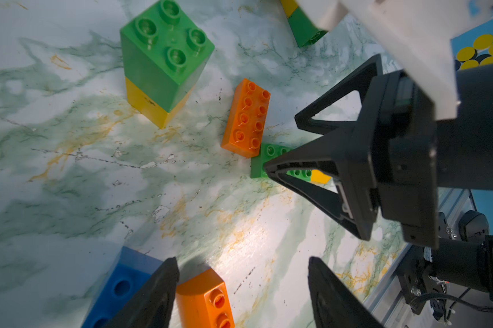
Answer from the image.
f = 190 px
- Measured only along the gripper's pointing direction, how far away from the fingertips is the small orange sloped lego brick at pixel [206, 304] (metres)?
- 0.011 m
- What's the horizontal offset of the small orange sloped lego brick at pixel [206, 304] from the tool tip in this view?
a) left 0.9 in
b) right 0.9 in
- a)
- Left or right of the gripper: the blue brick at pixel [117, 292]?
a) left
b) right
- a)
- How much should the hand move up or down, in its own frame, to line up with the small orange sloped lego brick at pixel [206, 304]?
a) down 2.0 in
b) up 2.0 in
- a)
